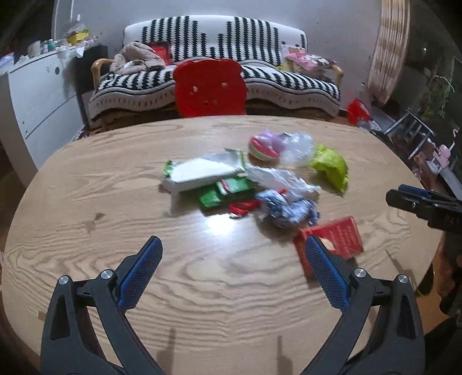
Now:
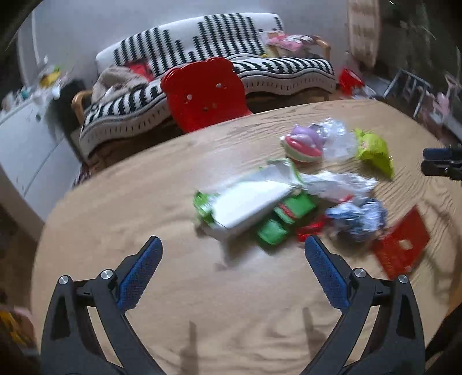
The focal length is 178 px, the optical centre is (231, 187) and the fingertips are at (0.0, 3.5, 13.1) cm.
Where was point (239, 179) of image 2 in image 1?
[200, 157]
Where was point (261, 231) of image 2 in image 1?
[203, 196]
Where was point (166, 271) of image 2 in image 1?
[127, 209]
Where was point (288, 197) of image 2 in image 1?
[230, 176]
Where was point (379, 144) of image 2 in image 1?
[335, 160]
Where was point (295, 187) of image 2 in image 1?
[238, 171]
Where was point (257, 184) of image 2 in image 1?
[210, 162]
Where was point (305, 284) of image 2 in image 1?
[222, 244]
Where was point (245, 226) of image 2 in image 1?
[190, 186]
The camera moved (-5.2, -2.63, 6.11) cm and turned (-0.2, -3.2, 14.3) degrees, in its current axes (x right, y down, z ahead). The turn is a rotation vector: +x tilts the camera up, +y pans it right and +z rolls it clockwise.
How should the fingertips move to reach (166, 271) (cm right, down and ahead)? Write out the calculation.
Same point in image 1: (127, 209)
Lens distortion: too large to triangulate
Estimated depth ≈ 16.8 cm
Right of the camera ≈ -7.1 cm
Down from the camera ≈ 9.1 cm
Offset = (right, down, depth) − fingertips = (-7.1, 9.1, 16.8) − (0.0, 3.5, 13.1) = (-7.1, 5.6, 3.7) cm
Between the fingers? no
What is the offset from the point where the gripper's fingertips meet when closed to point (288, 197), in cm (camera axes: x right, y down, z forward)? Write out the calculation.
Same point in image 1: (230, 176)
Lens distortion: small
Corrected for the turn = (230, 176) rotated by (0.2, 3.2, -14.3) degrees = (237, 175)
Disparity in x = 237 − 288 = -51 px
Pixels from centre = 237 − 231 = 6 px
Depth = (focal length × move right − pixels from centre × move ahead) ÷ disparity = (178 × (-5.2) − 6 × 6.11) ÷ (-51) = (-925.6 − 36.66) ÷ (-51) = -962.26 ÷ (-51) = 18.9 cm
Right of the camera ≈ 6.2 cm
Down from the camera ≈ 1.1 cm
Offset = (right, down, depth) − fingertips = (6.2, 1.1, 18.9) − (0.0, 3.5, 13.1) = (6.2, -2.4, 5.8) cm
Between the fingers? no
